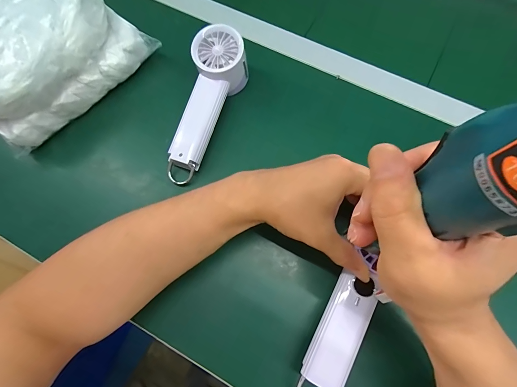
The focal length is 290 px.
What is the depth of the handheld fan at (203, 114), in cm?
36.6
